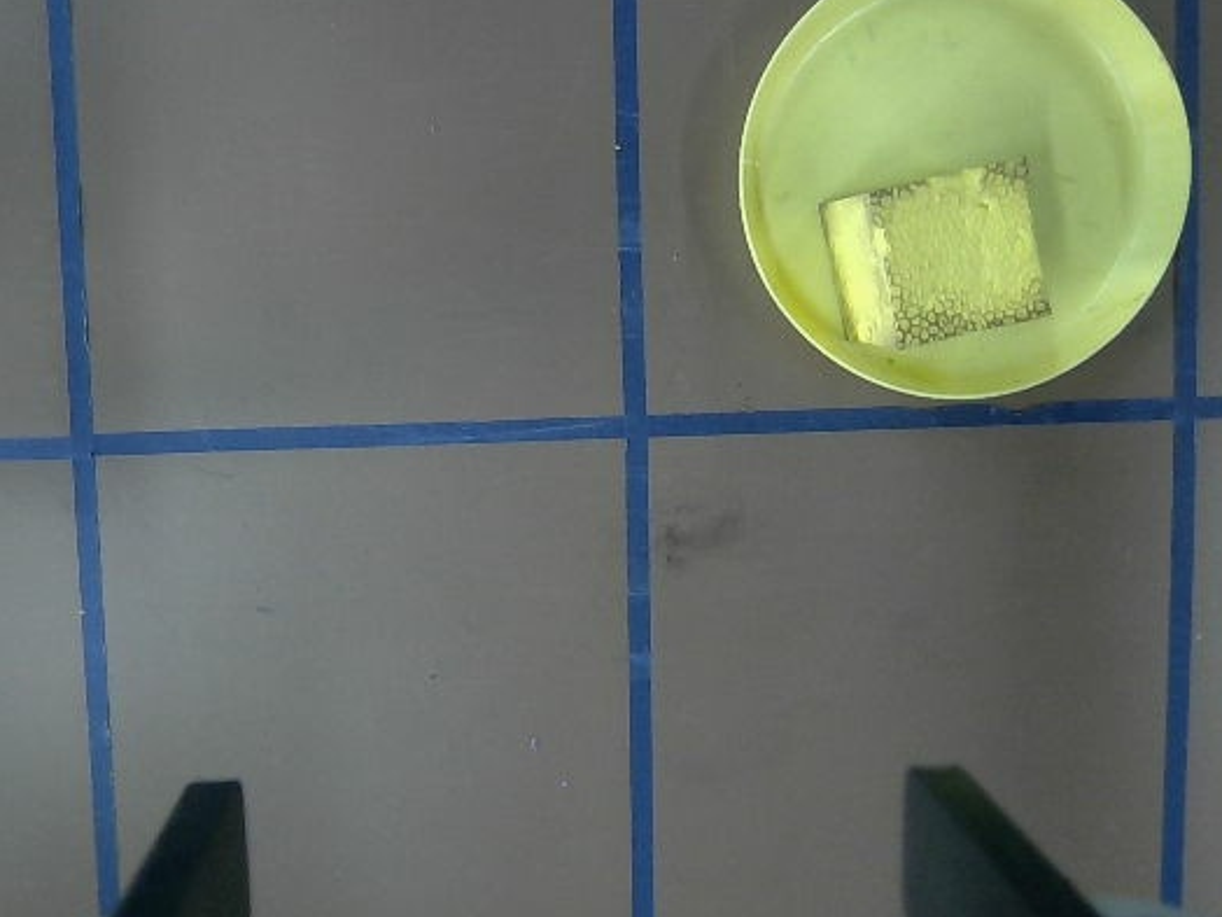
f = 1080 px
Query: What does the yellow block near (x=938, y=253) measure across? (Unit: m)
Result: About 0.078 meters.
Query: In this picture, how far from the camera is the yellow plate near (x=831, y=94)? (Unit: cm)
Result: About 45.2 centimeters.
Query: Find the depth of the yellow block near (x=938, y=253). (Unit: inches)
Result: About 15.6 inches.
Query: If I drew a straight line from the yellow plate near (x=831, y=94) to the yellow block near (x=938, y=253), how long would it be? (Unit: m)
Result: About 0.094 meters.
